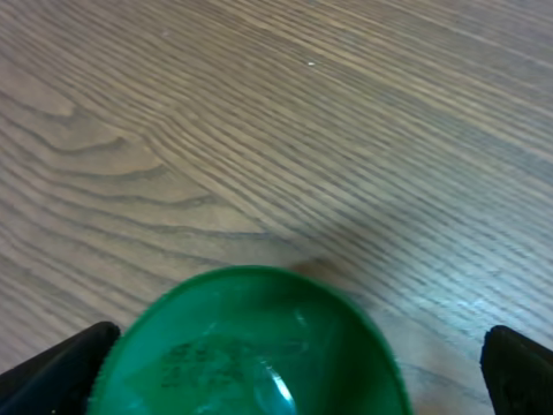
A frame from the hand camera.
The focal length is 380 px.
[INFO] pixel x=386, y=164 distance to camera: 17 cm.
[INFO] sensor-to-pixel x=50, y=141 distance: 21 cm.
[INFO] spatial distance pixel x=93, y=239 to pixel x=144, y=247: 3 cm.
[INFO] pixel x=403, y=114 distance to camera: 17 cm.
